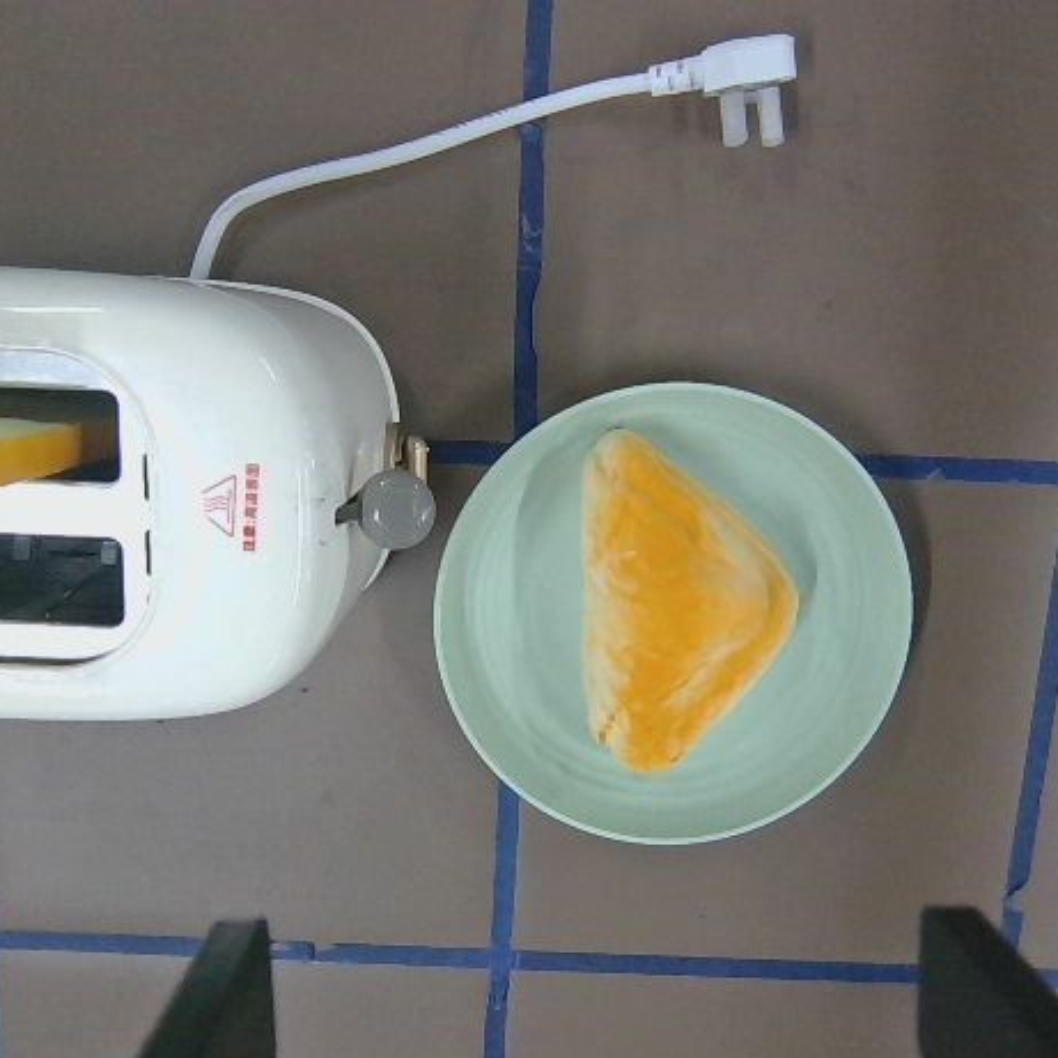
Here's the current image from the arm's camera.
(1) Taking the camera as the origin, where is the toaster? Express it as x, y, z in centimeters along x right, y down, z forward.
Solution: [-12.3, -1.7, 30.0]
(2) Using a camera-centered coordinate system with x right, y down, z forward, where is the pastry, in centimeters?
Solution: [6.9, 2.0, 41.4]
